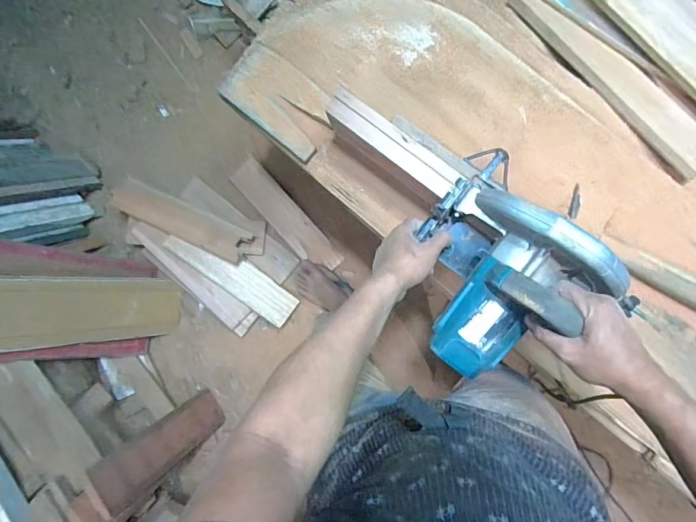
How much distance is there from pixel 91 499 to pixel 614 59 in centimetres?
148.1

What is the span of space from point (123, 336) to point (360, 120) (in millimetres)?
1127

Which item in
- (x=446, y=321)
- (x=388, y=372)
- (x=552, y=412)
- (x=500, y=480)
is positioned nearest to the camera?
(x=500, y=480)

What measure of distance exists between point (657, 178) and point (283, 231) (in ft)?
3.19

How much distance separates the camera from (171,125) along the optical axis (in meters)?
1.36

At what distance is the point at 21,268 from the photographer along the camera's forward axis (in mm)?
1097

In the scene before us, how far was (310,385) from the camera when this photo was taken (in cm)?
38.8

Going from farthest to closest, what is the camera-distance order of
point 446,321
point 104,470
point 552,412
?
point 104,470 → point 552,412 → point 446,321

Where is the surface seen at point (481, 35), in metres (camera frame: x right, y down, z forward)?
(0.228, -0.385, 0.703)

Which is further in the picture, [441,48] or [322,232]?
[322,232]

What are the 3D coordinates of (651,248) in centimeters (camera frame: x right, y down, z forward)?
(49.3, -2.1, 66.8)

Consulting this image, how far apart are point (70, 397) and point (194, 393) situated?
0.35 metres

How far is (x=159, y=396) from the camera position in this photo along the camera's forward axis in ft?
4.58

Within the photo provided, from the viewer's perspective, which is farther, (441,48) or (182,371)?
(182,371)

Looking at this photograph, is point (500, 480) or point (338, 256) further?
point (338, 256)

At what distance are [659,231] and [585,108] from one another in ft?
0.77

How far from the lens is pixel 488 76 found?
0.70 meters

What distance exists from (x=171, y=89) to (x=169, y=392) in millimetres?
1007

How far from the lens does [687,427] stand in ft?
1.21

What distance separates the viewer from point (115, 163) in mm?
1378

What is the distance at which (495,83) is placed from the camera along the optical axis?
69.6 centimetres

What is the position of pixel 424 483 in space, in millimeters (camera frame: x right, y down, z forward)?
(62, 180, 334)

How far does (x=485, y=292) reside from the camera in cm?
51.4
